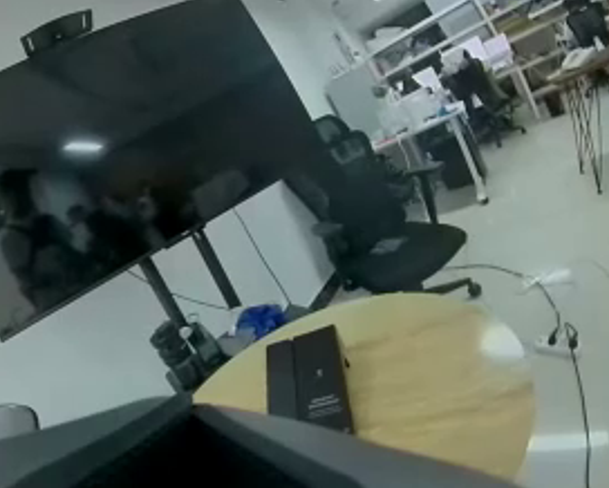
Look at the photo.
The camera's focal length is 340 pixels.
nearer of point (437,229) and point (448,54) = point (437,229)
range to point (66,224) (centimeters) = 73.7
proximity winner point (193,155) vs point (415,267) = point (193,155)
